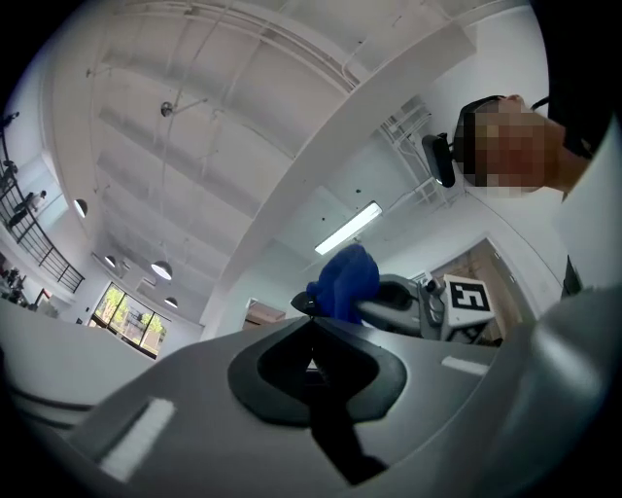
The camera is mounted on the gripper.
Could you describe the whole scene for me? This is a fisheye view of a bright indoor space with a white ceiling, hanging lamps and a window on the left. In the middle, a bright blue, soft-looking item is by a grey device that carries a black-and-white square marker. A person with a blurred face is at the upper right, and a railing is visible at the far left.
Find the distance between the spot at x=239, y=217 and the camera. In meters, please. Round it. 2.8
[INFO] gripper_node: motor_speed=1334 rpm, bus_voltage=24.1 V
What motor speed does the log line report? The log line reports a motor speed of 1334 rpm.
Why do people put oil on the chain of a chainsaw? Oil reduces friction and heat so the chain runs smoothly and wears more slowly.
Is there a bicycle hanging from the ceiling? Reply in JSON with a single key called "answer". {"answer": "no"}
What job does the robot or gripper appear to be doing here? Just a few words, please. Handling a blue cloth-like item
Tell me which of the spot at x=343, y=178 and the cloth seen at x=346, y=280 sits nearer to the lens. cloth seen at x=346, y=280
